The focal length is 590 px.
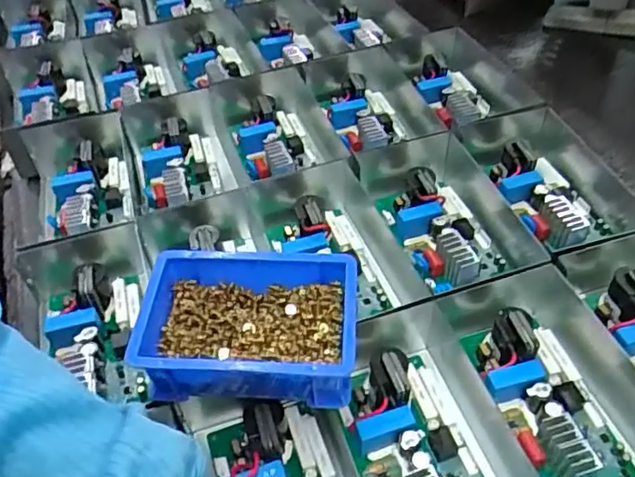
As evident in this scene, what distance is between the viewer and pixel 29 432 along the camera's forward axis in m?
0.27

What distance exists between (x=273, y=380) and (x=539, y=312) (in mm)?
274

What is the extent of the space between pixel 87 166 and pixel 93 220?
0.259ft

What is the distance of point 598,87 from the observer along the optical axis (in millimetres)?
833

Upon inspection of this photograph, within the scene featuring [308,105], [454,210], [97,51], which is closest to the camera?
[454,210]

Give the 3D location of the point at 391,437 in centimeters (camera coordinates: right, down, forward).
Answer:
(5.4, 14.4, 42.3)

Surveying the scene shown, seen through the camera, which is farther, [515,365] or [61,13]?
[61,13]

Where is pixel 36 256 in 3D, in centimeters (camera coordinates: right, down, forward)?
(-27.3, 1.8, 56.9)

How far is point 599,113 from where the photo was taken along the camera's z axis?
77.5 centimetres

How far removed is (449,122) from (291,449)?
0.41 m

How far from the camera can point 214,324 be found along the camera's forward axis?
1.399 ft

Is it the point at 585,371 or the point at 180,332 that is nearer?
the point at 180,332

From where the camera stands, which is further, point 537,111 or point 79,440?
point 537,111

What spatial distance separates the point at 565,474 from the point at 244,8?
725 mm

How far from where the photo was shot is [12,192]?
2.319ft

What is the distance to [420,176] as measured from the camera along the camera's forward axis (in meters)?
0.58

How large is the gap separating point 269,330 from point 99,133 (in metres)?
0.39

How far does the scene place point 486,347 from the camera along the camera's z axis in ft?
1.56

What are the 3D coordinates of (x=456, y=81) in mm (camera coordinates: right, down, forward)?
(176, -198, 738)

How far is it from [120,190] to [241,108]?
19.3 cm

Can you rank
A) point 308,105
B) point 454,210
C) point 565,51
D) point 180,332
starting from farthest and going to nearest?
point 565,51 > point 308,105 > point 454,210 > point 180,332

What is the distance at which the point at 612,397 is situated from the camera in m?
0.48

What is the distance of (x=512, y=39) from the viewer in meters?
0.94
